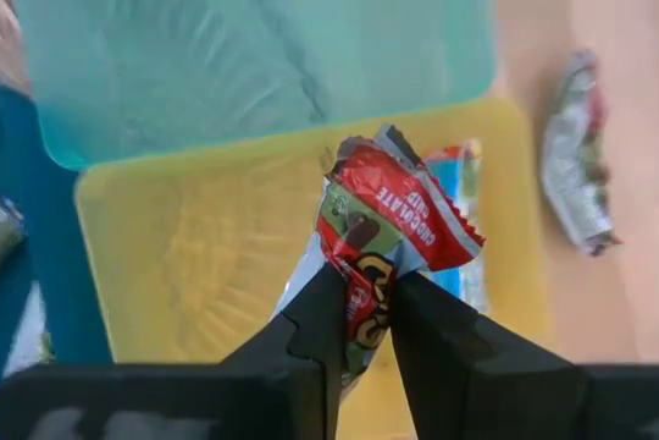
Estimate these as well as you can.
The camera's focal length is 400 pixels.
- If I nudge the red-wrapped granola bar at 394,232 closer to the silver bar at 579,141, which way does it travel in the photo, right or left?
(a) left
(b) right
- (b) right
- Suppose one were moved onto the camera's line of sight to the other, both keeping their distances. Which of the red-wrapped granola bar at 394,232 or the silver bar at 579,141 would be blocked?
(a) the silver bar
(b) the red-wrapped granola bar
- (a) the silver bar
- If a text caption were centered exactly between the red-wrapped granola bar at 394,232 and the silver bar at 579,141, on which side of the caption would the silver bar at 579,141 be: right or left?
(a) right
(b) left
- (a) right
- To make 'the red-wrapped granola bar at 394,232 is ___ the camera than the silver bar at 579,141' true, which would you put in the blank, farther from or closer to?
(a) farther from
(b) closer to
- (b) closer to
